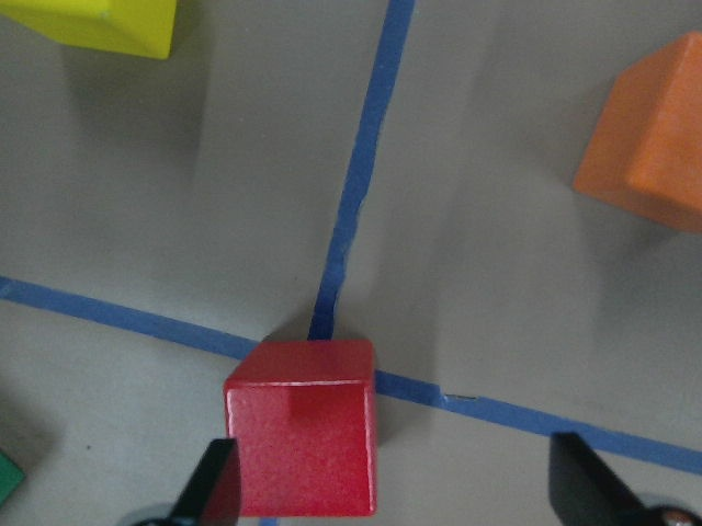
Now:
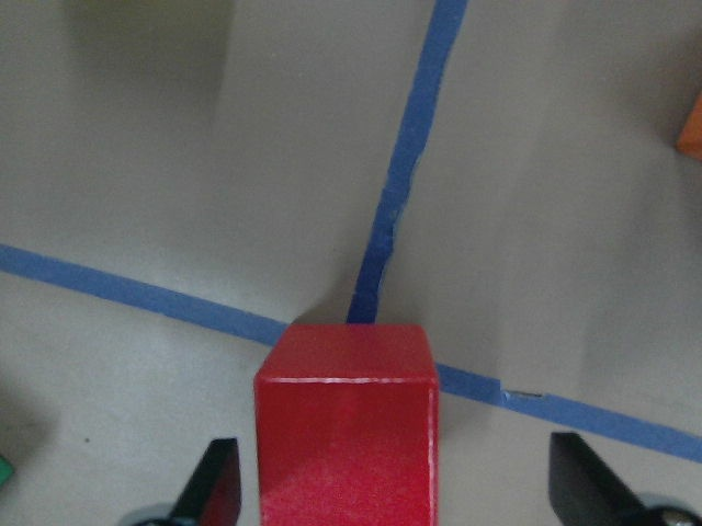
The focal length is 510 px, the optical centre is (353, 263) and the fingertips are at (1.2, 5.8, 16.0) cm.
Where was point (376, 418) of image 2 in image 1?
[323, 414]
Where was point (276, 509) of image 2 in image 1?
[244, 492]
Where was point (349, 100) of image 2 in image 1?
[303, 155]
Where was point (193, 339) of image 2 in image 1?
[179, 356]
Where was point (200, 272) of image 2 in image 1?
[184, 299]
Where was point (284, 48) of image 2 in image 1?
[250, 114]
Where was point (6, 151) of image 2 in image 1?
[19, 202]
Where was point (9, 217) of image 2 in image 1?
[23, 257]
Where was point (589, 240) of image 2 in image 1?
[506, 266]
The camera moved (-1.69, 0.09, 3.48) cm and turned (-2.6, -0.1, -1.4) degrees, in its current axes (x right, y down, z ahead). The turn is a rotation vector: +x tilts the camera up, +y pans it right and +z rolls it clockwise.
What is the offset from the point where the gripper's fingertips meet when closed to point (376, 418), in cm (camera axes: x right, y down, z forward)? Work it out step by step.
Same point in image 1: (323, 414)
Lens distortion: small
Without the rotation = (323, 414) rotated by (2.6, 0.1, 1.4) degrees = (321, 388)
Shift in x = 321 - 376 = -55 px
Pixels from centre = 321 - 353 = -32 px
Depth = (focal length × move right - pixels from centre × move ahead) / shift = (510 × (-1.69) - (-32) × 3.48) / (-55) = (-861.9 - (-111.36)) / (-55) = -750.54 / (-55) = 13.6 cm
Right of the camera = (x - centre x) × depth / focal length = (376 - 353) × 13.6 / 510 = 0.6 cm
Down from the camera = (y - centre y) × depth / focal length = (418 - 263) × 13.6 / 510 = 4.1 cm
From the fingertips = (right, down, depth) - fingertips = (0.6, 4.1, 13.6) - (1.2, 5.8, 16.0) = (-0.6, -1.7, -2.4) cm
Between the fingers? no
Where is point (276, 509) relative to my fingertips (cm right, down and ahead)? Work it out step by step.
Same point in image 1: (244, 492)
Lens distortion: small
Without the rotation = (244, 492) rotated by (2.6, 0.1, 1.4) degrees = (242, 462)
Shift in y = 462 - 509 = -47 px
Pixels from centre = 462 - 263 = 199 px
Depth = (focal length × move down - pixels from centre × move ahead) / shift = (510 × 0.09 - 199 × 3.48) / (-47) = (45.9 - 692.52) / (-47) = -646.62 / (-47) = 13.8 cm
Right of the camera = (x - centre x) × depth / focal length = (276 - 353) × 13.8 / 510 = -2.1 cm
Down from the camera = (y - centre y) × depth / focal length = (509 - 263) × 13.8 / 510 = 6.7 cm
From the fingertips = (right, down, depth) - fingertips = (-2.1, 6.7, 13.8) - (1.2, 5.8, 16.0) = (-3.3, 0.9, -2.2) cm
Between the fingers? maybe
